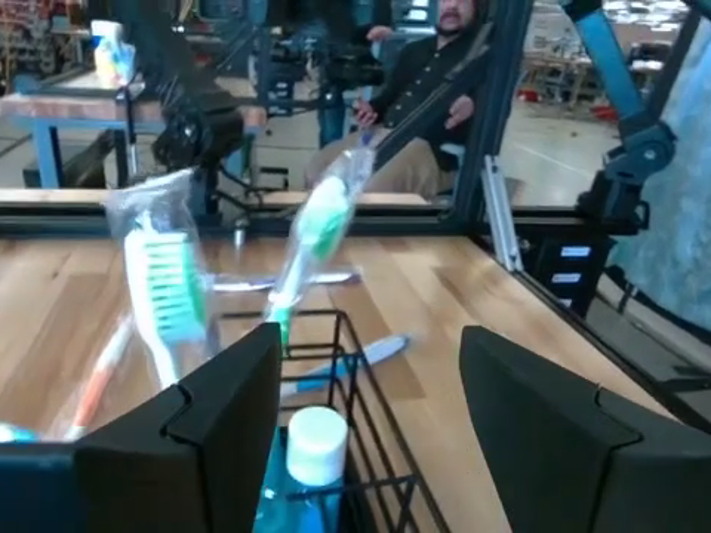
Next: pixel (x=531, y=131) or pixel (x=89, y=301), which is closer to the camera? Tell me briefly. Of the two, pixel (x=531, y=131) and pixel (x=89, y=301), the one nearest the camera is pixel (x=89, y=301).
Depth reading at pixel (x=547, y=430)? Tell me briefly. The distance between the lens and pixel (x=547, y=430) is 7.3 centimetres.
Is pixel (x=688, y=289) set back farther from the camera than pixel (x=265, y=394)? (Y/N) Y
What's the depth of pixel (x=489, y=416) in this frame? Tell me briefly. The depth of pixel (x=489, y=416) is 9.1 centimetres.
